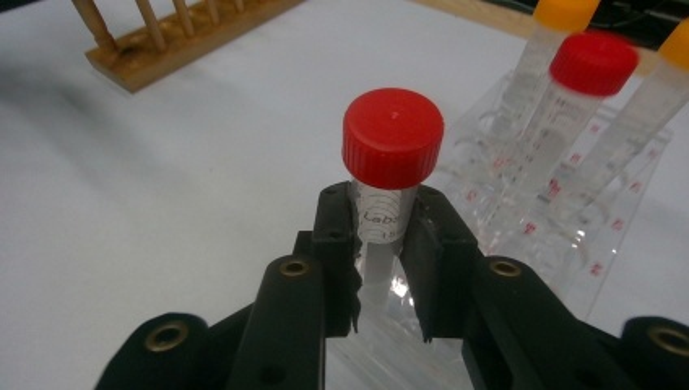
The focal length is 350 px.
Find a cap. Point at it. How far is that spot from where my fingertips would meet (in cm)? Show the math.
Where the fingertips would meet: at (371, 215), depth ~ 11.2 cm
Cap: at (394, 117), depth ~ 6.1 cm
Ahead = object depth - fingertip depth = 6.1 - 11.2 = -5.1 cm
Right of the fingertips ~ 0.0 cm
Down from the fingertips ~ -2.0 cm
Distance = sqrt(ahead**2 + right**2 + down**2) = sqrt((-5.1)**2 + 0.0**2 + (-2.0)**2) = 5.5 cm
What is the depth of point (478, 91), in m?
0.30
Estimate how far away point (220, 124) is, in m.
0.27
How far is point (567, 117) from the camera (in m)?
0.11
